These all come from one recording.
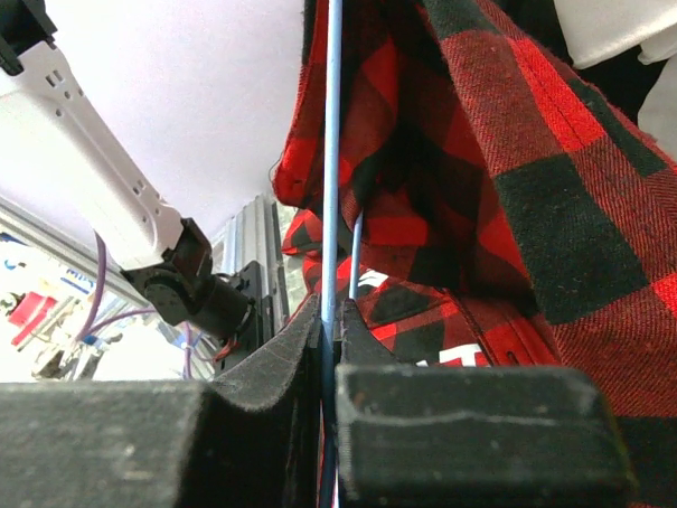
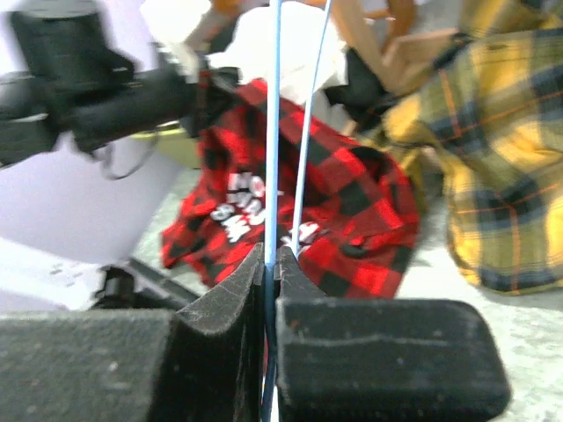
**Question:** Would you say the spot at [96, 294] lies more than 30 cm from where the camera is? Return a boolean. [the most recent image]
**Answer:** True

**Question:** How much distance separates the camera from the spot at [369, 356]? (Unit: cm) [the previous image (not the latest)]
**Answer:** 9.2 cm

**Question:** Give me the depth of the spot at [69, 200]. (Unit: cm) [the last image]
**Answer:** 77.4 cm

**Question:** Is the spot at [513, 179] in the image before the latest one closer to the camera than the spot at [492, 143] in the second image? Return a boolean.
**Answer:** True

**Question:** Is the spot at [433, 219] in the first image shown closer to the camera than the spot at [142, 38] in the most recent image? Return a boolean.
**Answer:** True

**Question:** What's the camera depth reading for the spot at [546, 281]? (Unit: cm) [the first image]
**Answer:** 10.8 cm

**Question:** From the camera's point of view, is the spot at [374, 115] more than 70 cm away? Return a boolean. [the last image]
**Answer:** False

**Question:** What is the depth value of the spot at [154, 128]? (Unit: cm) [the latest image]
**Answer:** 36.7 cm

